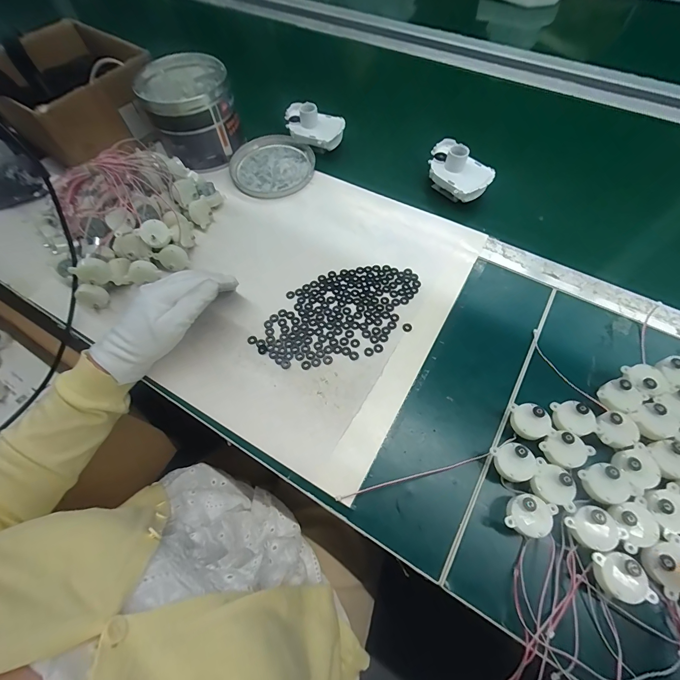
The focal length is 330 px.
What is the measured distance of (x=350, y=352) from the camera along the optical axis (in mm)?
374

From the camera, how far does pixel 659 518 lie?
0.27m

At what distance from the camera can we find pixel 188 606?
220 mm

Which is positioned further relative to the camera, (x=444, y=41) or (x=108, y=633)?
(x=444, y=41)

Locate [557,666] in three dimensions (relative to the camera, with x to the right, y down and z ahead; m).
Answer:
(0.164, 0.247, 0.250)

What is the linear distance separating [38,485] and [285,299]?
1.026 feet

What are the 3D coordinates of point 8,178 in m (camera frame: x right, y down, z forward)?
(-0.457, -0.222, 0.456)

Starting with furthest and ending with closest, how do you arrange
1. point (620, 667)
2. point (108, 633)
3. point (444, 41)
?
point (444, 41) → point (620, 667) → point (108, 633)

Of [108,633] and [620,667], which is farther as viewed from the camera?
[620,667]

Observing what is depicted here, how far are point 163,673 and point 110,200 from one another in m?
0.48

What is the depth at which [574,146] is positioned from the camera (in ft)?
2.10

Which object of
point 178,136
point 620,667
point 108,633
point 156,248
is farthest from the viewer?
point 178,136

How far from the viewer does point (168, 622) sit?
8.03 inches

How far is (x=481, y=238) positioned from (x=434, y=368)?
0.20 meters

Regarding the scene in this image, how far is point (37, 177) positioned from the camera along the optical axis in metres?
0.48

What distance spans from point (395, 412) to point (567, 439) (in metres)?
0.15

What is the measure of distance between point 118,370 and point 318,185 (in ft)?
1.18

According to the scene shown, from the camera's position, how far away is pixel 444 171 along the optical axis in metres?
0.47

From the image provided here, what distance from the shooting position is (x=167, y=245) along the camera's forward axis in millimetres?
408

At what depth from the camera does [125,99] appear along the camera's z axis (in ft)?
1.57

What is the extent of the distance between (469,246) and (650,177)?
1.725 ft

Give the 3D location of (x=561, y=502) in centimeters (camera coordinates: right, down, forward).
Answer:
(18.6, 13.7, 27.8)

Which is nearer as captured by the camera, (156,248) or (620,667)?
(620,667)
